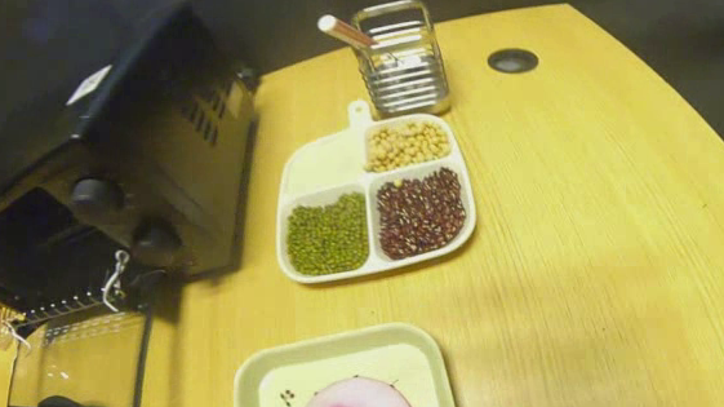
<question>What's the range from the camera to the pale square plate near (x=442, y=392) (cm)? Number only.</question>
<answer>22.8</answer>
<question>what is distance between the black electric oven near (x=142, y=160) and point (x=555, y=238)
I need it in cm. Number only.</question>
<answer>30.3</answer>
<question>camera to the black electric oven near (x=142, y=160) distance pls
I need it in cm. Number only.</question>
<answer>25.6</answer>
